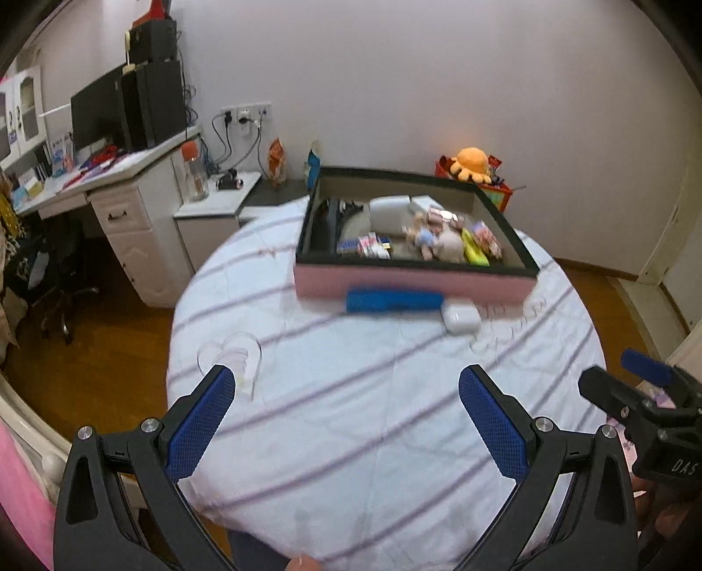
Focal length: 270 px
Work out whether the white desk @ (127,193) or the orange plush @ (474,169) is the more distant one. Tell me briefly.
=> I'd go with the orange plush.
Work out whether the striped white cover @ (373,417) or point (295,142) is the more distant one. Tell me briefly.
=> I'd go with point (295,142).
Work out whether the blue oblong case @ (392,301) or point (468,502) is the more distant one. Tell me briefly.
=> I'd go with the blue oblong case @ (392,301).
